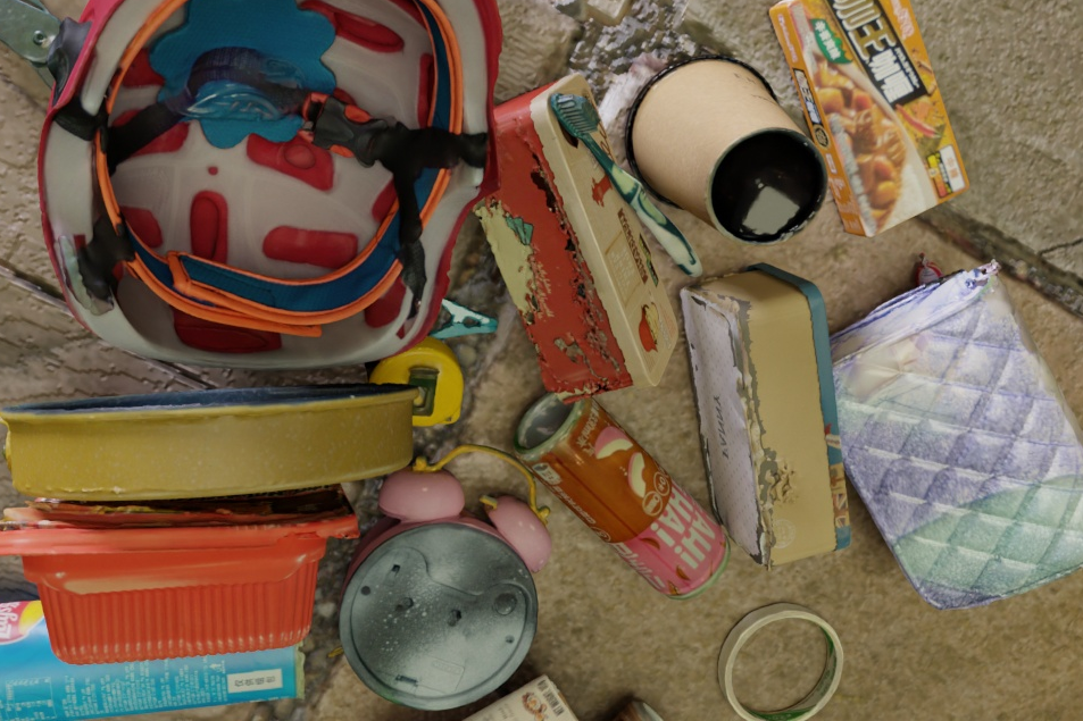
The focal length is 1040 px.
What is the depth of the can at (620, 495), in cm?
63.2
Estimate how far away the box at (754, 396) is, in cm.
62.4
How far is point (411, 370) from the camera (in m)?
0.596
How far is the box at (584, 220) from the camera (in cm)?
58.0
